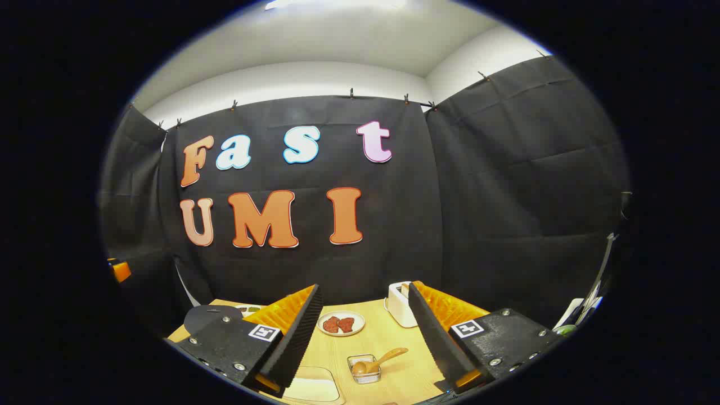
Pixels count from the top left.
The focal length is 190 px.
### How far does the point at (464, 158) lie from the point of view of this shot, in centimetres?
80.9 cm.

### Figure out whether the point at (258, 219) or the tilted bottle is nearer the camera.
No tilted bottle in this image.

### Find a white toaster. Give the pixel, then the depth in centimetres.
(400, 304), 55.2 cm

